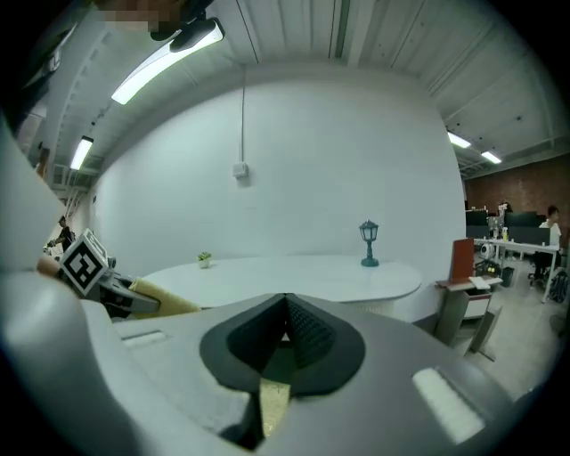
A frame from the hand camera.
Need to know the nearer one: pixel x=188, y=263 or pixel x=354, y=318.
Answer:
Pixel x=354, y=318
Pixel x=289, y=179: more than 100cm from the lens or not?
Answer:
No
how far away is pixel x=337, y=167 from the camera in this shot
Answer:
75cm
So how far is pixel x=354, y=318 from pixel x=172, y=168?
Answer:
137cm
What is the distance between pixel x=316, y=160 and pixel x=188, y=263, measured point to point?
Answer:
116cm
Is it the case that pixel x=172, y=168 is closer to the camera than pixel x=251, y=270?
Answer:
No
